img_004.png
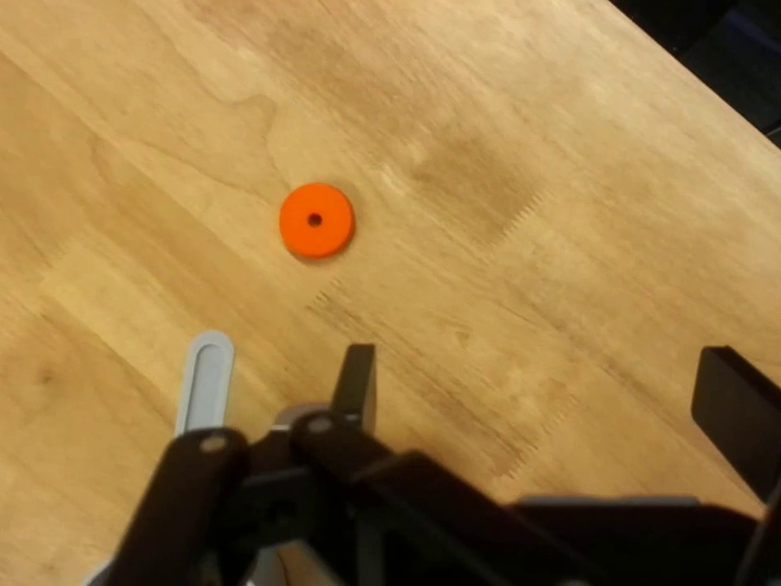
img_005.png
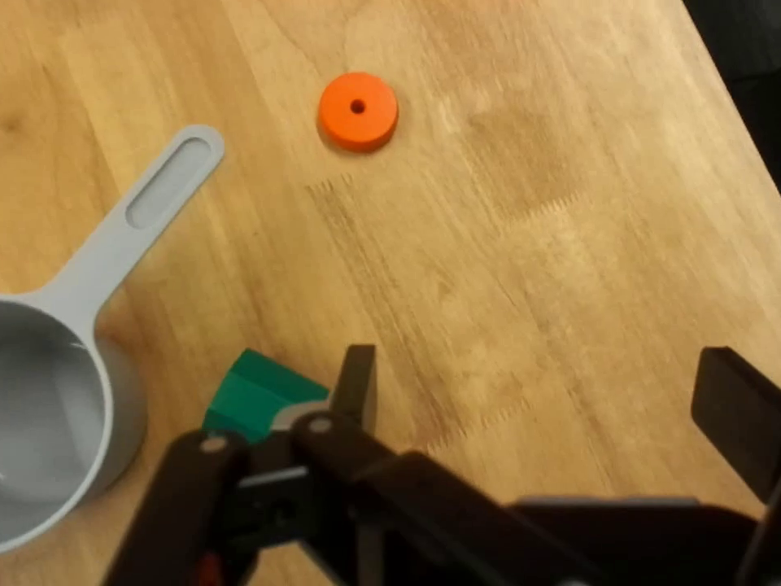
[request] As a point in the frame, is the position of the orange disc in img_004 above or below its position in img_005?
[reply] below
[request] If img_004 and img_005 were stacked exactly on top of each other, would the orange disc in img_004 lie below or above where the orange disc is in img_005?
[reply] below
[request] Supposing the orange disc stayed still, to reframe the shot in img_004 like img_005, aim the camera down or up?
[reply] down
